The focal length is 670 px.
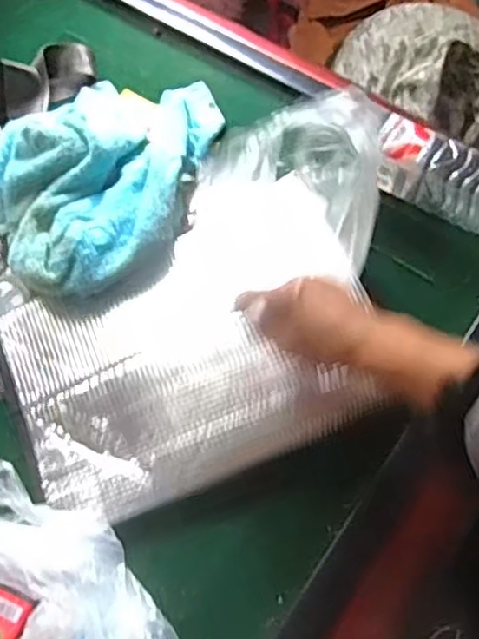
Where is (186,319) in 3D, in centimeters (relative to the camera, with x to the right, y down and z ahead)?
(-4.8, 0.2, 60.7)

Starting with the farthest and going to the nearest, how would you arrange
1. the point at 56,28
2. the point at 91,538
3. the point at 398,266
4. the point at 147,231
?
the point at 56,28 → the point at 398,266 → the point at 147,231 → the point at 91,538

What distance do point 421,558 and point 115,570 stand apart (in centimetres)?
25.5

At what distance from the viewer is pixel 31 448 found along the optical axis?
22.77 inches

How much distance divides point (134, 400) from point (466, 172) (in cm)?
38.7

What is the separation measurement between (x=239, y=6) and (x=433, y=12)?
366 millimetres

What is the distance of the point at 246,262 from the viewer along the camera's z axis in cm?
63.1

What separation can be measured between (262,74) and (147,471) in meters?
0.49

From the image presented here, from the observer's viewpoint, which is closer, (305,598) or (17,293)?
(305,598)

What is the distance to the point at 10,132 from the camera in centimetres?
68.0

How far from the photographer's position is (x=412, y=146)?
0.67m

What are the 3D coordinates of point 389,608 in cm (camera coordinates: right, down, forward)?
(12.2, 23.6, 52.9)

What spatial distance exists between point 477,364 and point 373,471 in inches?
6.43

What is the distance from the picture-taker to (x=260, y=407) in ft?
1.86

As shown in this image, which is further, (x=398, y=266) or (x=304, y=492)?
(x=398, y=266)

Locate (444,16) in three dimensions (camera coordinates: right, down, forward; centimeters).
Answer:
(32.6, -47.6, 110.1)

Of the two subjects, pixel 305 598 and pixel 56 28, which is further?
pixel 56 28

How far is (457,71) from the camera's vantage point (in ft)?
3.43

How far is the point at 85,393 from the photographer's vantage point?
1.946 feet

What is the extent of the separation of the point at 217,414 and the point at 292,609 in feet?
0.55

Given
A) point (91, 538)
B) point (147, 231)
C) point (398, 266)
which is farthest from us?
point (398, 266)

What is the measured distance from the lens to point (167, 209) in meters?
0.63

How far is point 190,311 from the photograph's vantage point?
612 millimetres
